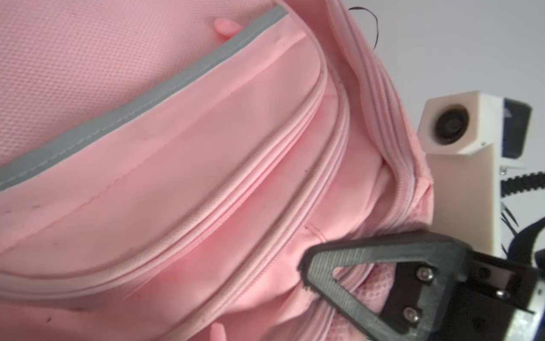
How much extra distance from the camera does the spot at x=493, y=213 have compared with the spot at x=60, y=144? around 84 millimetres
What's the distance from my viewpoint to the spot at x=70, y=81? around 114 millimetres
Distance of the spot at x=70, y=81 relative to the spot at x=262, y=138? around 89 millimetres
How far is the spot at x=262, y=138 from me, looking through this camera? around 143 millimetres
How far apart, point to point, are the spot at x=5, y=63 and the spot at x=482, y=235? around 246 millimetres
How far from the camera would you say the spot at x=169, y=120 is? around 128 millimetres
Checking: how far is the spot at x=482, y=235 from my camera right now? around 182 millimetres
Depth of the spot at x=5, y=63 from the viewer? around 103 millimetres
